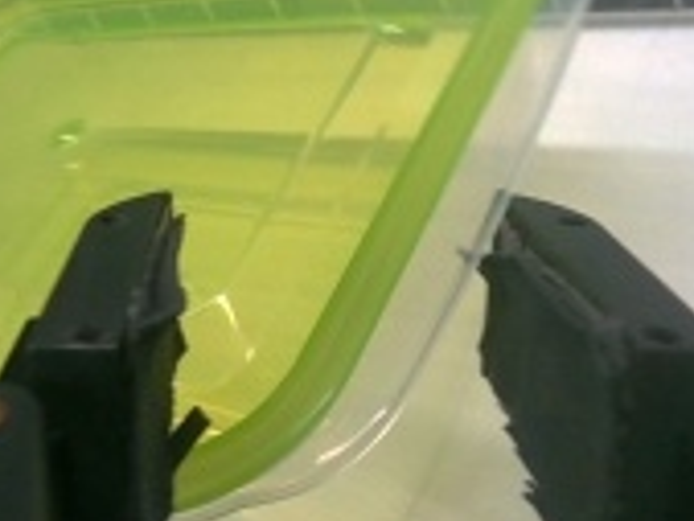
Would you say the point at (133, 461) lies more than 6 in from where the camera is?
No.
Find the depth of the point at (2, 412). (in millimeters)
70 mm.
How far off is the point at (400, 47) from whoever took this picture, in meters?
0.246 m.
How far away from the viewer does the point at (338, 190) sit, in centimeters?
22.1 cm.
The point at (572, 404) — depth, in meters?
0.084 m.
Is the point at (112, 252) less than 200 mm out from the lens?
Yes.
